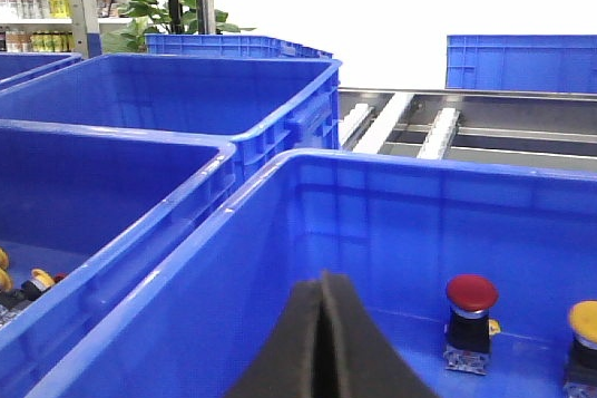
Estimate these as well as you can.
the red button seen at (x=471, y=292) breadth (m) = 0.039
the red button seen at (x=471, y=292) depth estimate (m) = 0.428
spatial distance the crate seen at (x=397, y=223) to the red button seen at (x=471, y=292) (m) = 0.086
